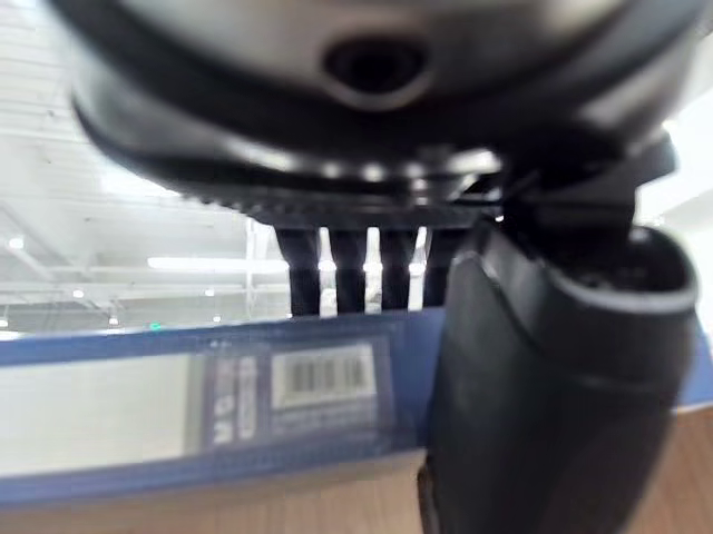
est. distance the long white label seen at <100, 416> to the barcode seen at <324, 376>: 4.6 cm
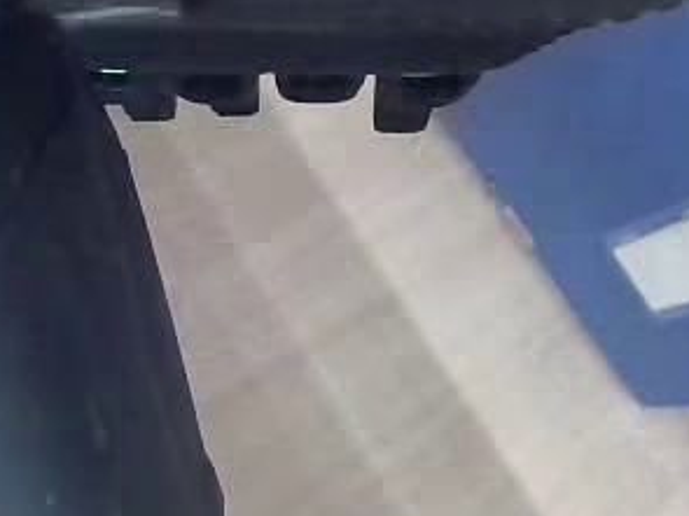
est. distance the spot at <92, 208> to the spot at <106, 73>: 3.0 cm
